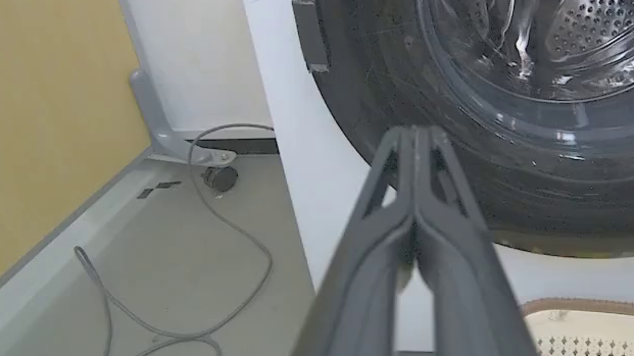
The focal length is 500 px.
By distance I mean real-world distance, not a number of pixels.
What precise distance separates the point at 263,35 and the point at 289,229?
570 millimetres

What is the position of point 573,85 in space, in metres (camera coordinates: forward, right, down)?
(0.442, 0.246, -0.087)

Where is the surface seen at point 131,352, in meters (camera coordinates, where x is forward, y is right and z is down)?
(0.831, -0.262, 0.250)

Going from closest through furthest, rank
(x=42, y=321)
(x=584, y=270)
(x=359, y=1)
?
(x=359, y=1) → (x=584, y=270) → (x=42, y=321)

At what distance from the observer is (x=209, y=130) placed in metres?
1.222

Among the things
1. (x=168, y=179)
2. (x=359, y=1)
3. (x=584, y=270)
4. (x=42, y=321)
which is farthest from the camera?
(x=168, y=179)

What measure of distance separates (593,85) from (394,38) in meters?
0.202

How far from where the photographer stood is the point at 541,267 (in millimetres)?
520

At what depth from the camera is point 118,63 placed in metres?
1.085

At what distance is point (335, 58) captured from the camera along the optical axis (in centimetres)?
41.4

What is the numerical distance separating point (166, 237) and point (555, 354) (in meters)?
0.752

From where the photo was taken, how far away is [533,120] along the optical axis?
0.460m

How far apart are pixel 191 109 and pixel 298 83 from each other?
788 millimetres

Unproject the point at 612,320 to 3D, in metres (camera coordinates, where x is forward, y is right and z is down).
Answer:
(0.497, 0.308, 0.155)

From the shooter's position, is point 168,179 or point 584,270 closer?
point 584,270

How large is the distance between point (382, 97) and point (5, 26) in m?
0.710

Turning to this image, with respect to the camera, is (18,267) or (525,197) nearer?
(525,197)

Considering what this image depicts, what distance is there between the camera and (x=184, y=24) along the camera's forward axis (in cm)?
108.4

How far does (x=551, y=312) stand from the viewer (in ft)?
1.688

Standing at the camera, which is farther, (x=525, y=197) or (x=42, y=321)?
(x=42, y=321)

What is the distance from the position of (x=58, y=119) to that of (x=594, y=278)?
2.978ft

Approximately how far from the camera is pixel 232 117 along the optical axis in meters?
1.192

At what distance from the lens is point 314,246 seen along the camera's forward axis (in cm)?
58.9
